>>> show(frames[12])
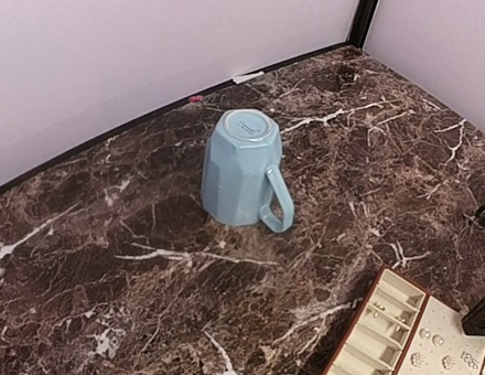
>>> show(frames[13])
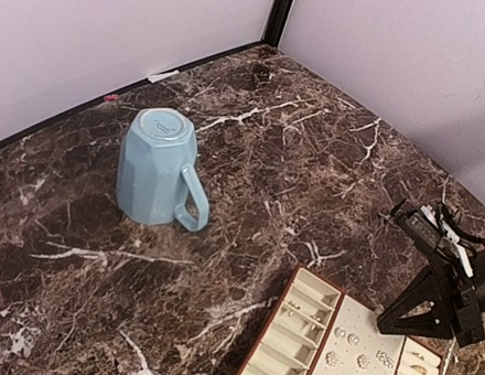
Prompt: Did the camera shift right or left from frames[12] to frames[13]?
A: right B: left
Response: A

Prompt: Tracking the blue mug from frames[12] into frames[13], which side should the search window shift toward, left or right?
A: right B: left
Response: B

